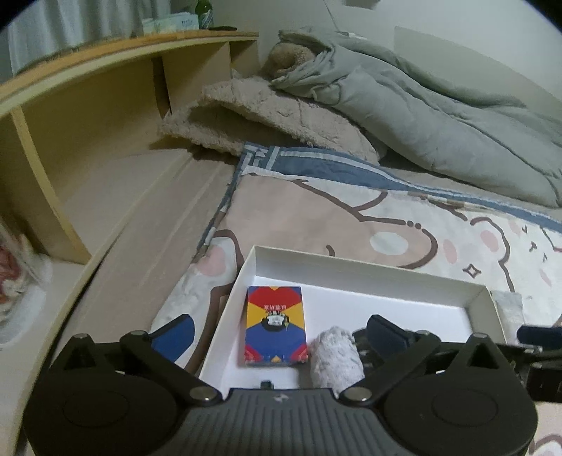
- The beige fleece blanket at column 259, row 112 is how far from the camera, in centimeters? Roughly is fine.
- 45 centimeters
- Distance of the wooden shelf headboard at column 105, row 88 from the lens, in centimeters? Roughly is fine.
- 47 centimeters
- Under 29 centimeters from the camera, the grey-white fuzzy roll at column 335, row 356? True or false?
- True
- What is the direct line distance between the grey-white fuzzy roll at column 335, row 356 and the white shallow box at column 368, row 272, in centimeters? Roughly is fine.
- 12 centimeters
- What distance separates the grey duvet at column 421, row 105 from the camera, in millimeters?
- 532 millimeters
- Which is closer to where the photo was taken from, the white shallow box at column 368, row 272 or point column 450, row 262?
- The white shallow box at column 368, row 272
